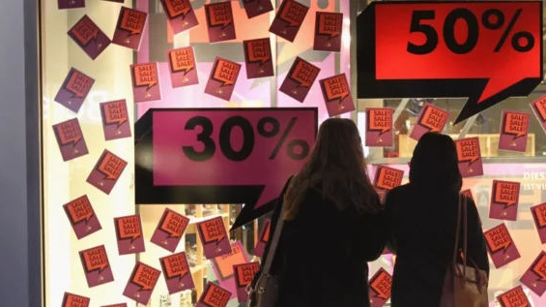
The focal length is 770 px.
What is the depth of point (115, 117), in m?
4.047
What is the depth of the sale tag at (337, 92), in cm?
408.6
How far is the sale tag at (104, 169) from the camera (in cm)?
406.6
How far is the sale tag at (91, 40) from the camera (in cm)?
402.3
